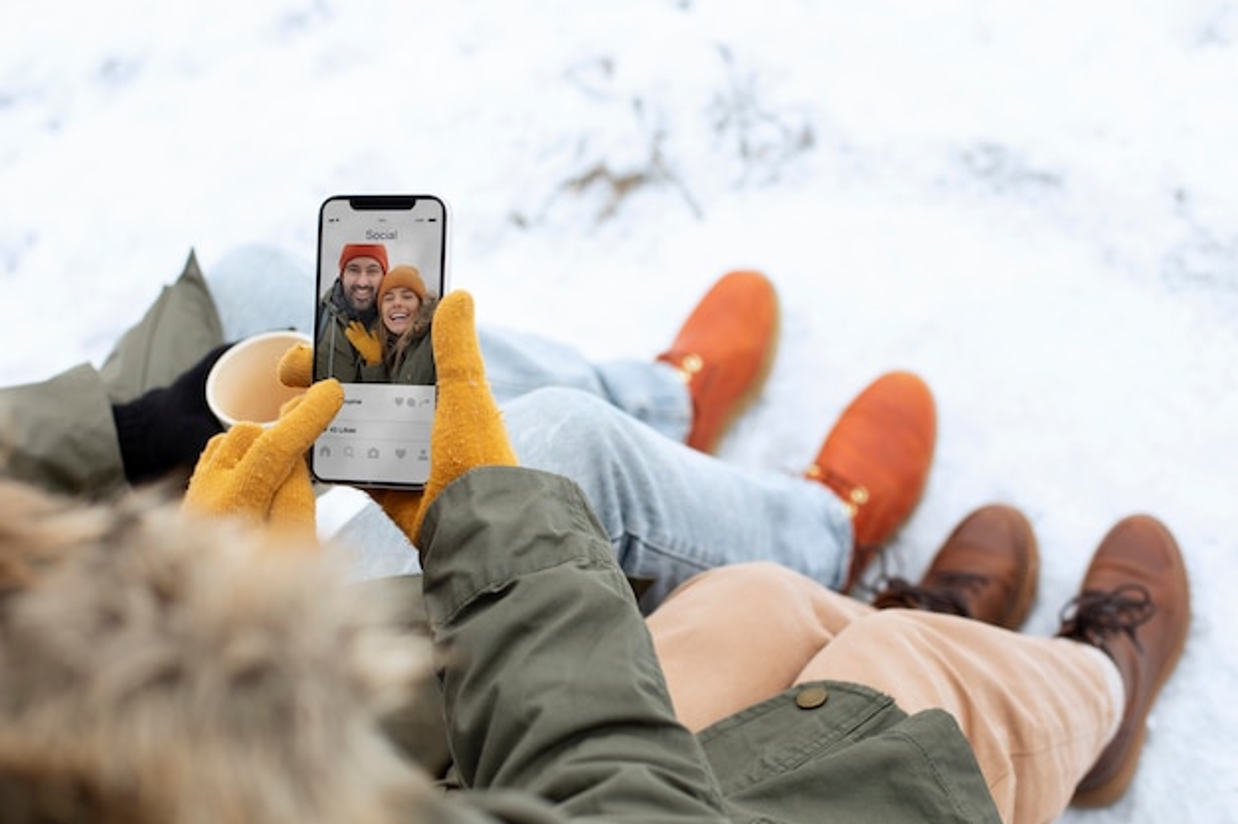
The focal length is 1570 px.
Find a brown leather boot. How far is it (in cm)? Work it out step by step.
Location: (1130, 635)
Opposite edges: (1110, 803), (1144, 516)
Apparent span = √((1144 - 1110)² + (803 - 516)²) = 289 px
Real span ≈ 23.1 cm
Distance = focal length · real span / apparent span = 1570 · 23.1 / 289 = 125.5 cm
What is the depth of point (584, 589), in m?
0.84
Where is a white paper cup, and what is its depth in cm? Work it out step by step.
Location: (252, 380)
Opposite edges: (220, 421), (289, 330)
Apparent span = √((289 - 220)² + (421 - 330)²) = 114 px
Real span ≈ 7.7 cm
Distance = focal length · real span / apparent span = 1570 · 7.7 / 114 = 106.0 cm
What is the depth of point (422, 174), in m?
1.62
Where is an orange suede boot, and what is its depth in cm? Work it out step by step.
Location: (879, 461)
Opposite edges: (847, 589), (900, 372)
Apparent span = √((900 - 847)² + (589 - 372)²) = 223 px
Real span ≈ 19.5 cm
Distance = focal length · real span / apparent span = 1570 · 19.5 / 223 = 137.3 cm
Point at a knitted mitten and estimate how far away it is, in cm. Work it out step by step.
Location: (265, 465)
Opposite edges: (204, 514), (343, 394)
Apparent span = √((343 - 204)² + (514 - 394)²) = 184 px
Real span ≈ 10.6 cm
Distance = focal length · real span / apparent span = 1570 · 10.6 / 184 = 90.4 cm
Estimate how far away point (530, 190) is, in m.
1.61
